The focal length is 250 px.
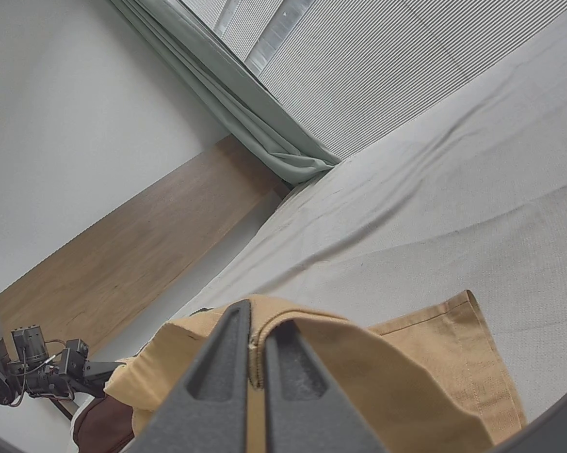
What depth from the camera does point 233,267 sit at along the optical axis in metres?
0.932

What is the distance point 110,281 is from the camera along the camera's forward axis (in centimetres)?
83.3

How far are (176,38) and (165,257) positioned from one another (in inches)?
44.94

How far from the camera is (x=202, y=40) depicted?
98.2 centimetres

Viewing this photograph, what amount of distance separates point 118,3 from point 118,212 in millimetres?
1423

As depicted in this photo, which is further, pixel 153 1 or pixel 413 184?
pixel 153 1

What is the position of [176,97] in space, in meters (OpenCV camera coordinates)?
(-0.596, -0.706, 1.193)

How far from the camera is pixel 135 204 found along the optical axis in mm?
964

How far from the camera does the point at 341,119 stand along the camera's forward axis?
1034mm

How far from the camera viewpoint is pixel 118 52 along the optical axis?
1.041 meters

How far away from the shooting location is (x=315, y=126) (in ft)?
3.667

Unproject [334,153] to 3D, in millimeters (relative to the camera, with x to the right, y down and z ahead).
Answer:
(250, -343, 1167)

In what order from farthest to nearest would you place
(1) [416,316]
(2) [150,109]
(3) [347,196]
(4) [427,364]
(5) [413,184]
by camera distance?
(2) [150,109], (3) [347,196], (5) [413,184], (1) [416,316], (4) [427,364]

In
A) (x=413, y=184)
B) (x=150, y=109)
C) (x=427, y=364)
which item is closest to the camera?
(x=427, y=364)

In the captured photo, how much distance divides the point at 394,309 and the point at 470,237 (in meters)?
0.122

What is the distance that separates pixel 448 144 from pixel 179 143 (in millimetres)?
1150

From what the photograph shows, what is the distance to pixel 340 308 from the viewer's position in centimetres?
35.5

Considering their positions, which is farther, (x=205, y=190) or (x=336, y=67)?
(x=205, y=190)

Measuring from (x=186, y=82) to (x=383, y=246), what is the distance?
130.2 cm

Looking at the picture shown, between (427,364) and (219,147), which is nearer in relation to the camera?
(427,364)

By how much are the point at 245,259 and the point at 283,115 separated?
0.679 m

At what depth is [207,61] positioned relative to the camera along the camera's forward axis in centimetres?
103.1

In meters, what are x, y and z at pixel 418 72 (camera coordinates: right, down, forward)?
(0.515, -0.531, 0.753)
